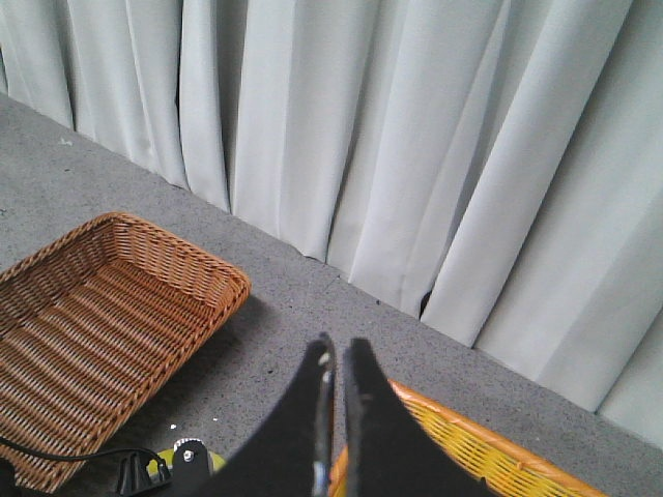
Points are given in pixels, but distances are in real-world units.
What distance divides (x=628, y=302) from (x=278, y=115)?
444 mm

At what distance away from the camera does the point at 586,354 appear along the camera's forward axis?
581mm

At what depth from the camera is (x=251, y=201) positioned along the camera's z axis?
762 mm

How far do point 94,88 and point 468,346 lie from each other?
70.0 cm

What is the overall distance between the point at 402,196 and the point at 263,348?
0.251 metres

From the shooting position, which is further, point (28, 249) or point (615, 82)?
point (28, 249)

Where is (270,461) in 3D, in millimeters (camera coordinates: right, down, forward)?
(-9, 30, 69)

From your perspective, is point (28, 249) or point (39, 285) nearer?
point (39, 285)

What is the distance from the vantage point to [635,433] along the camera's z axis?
60.8cm

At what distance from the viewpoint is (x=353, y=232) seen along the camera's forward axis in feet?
2.313

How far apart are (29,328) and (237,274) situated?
0.783 feet

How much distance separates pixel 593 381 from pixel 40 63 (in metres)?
0.961

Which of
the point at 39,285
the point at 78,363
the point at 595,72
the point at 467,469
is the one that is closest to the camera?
the point at 595,72

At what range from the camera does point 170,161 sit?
0.802m

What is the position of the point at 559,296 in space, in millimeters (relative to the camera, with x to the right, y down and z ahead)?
(251, 66, 572)

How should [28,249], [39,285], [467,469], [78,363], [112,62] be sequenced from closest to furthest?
[467,469], [78,363], [39,285], [28,249], [112,62]

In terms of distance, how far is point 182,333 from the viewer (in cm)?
60.6

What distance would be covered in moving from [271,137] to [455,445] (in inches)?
16.65

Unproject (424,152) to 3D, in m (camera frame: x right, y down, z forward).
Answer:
(0.094, -0.091, 0.540)

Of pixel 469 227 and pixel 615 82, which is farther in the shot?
pixel 469 227

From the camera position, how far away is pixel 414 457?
0.069 metres

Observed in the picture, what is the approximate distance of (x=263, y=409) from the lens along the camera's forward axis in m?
0.564

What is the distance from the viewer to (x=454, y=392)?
615mm
